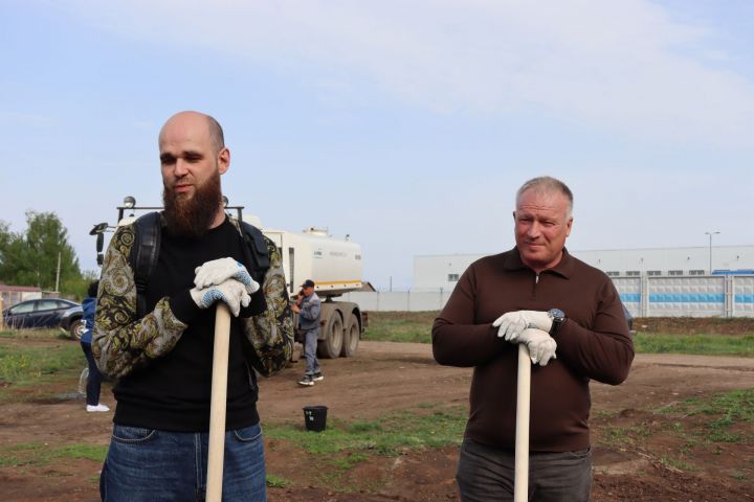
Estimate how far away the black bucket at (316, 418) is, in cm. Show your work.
Endpoints: (316, 405), (316, 432)
Actual size ~ 31.1 cm
Apparent size = 432 - 405 = 27 px
Focal length ~ 880 px
Depth = focal length * actual size / apparent size = 880 * 31.1 / 27 = 1013.6 cm
